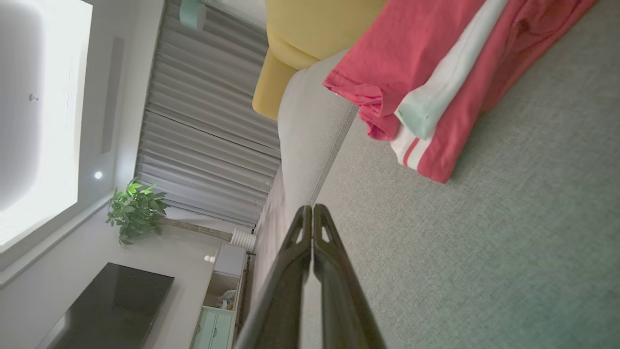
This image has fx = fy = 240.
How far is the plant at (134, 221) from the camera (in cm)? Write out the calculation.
True size ~ 71.9 cm
Edge pixels: (128, 244), (143, 189)
Apparent size = sqrt((143 - 128)**2 + (244 - 189)**2) = 57 px
Distance = focal length * true size / apparent size = 240 * 71.9 / 57 = 302.7 cm
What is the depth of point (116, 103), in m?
3.040
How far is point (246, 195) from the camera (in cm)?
395.5
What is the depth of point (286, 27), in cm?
101.0
